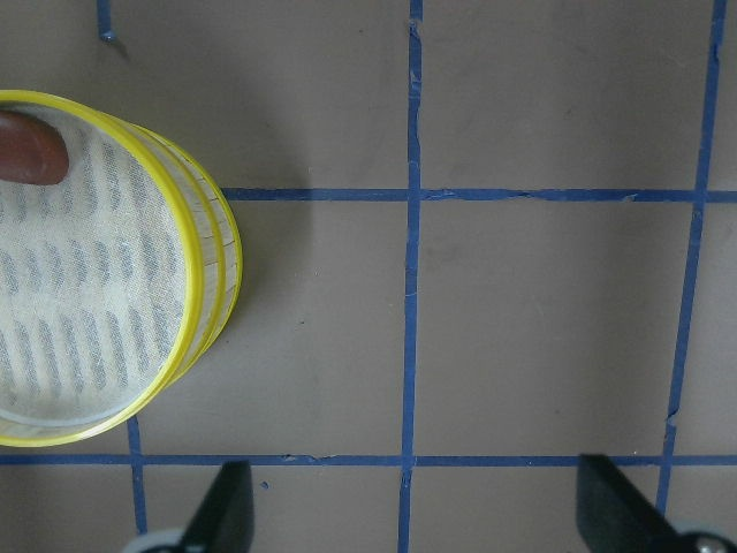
Query: How much distance separates the camera from the point at [600, 161]? Use centimeters. Round it. Number only.
Result: 44
Query: I need the actual distance from the point at [600, 161] to the point at [582, 392], not the on-screen one. Use centimeters. Round it. Number only.
Result: 20
Query: Relative to the camera, is the point at [362, 533] farther off than the point at [323, 59]? Return a boolean.
Result: true
Query: Checking: how far is the point at [486, 230] from my camera right now? Use centimeters. Round it. Number only.
Result: 45
Query: Estimate the true distance between the point at [486, 230] and the point at [346, 161]. Use centimeters. Round it. Number only.
Result: 13
Query: The point at [582, 392]: less than 70 centimetres from camera? Return a boolean.
Result: true
Query: From this vantage point, how far off is the point at [346, 161]? Use centimeters. Round it. Number only.
Result: 44
Query: What's the distance from my viewpoint to the point at [511, 322]? Use centimeters. Round it. Number only.
Result: 46
